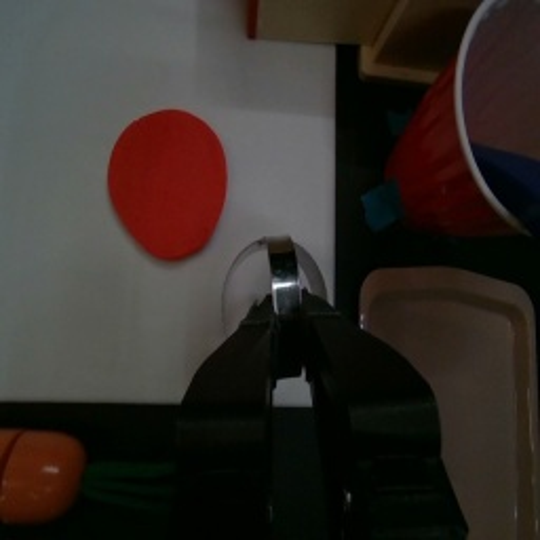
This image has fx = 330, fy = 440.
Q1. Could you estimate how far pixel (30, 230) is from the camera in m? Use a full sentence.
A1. Pixel (30, 230) has a depth from the camera of 0.214 meters.

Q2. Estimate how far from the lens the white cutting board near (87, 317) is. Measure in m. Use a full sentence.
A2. The distance from the camera to the white cutting board near (87, 317) is 0.213 meters.

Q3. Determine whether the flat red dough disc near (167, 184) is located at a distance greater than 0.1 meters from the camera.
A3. Yes

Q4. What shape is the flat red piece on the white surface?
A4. It is a rounded oval, a bit like an egg.

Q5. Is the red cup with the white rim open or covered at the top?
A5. Open at the top

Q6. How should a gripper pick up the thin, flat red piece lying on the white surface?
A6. Slide under its edge gently and lift it slowly so it doesn't bend or tear.

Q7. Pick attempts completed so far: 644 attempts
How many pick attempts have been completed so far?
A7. So far, 644 attempts have been completed.

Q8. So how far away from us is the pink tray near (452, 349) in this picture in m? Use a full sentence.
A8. The camera depth at the pink tray near (452, 349) is 0.240 meters.

